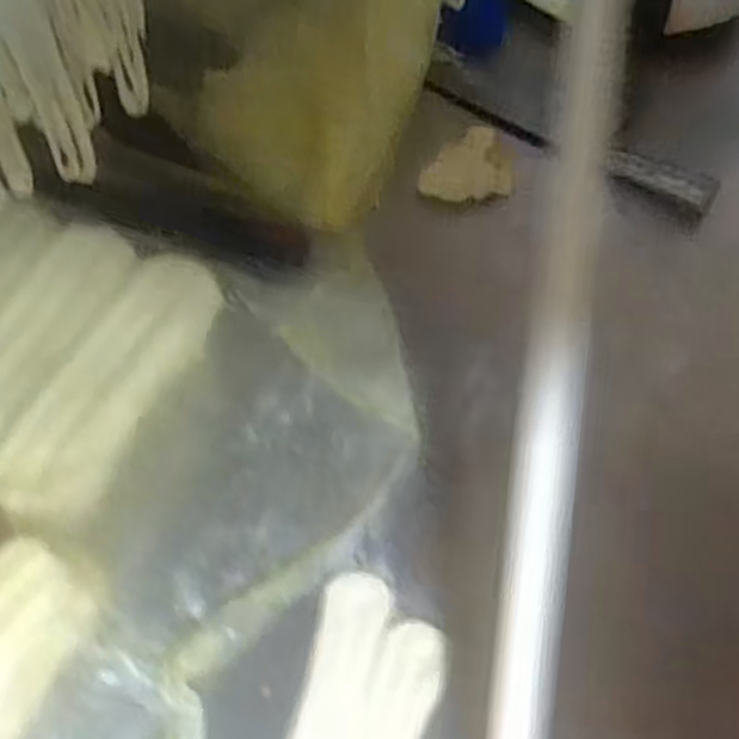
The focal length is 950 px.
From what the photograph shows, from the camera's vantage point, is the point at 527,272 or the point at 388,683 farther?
the point at 527,272

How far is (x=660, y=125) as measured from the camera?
94.1 centimetres

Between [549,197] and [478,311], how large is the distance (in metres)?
0.129

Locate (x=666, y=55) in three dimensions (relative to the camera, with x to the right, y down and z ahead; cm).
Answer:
(28.1, -29.7, 87.5)

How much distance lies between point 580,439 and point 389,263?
19.9 centimetres

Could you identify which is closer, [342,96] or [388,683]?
[388,683]

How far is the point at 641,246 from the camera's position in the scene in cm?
74.4

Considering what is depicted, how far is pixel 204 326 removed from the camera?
0.692 meters

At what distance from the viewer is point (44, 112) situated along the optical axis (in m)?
0.568

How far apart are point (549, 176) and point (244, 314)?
28.4cm

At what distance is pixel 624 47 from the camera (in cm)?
84.4

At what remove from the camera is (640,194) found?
2.537 feet

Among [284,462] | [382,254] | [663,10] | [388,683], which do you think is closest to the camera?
[388,683]

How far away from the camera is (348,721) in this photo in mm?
561

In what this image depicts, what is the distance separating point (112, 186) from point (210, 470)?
24.8cm

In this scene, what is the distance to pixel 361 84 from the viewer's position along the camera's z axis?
0.782 meters

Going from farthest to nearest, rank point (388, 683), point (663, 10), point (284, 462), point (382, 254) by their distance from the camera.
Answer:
point (663, 10)
point (382, 254)
point (284, 462)
point (388, 683)

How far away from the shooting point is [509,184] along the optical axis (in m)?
0.782

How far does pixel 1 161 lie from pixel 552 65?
21.82 inches

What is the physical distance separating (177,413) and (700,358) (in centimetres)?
38.5

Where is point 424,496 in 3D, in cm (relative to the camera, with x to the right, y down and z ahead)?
(3.8, 8.4, 64.3)

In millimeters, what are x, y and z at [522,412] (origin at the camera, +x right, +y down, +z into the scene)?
(110, 30, 681)
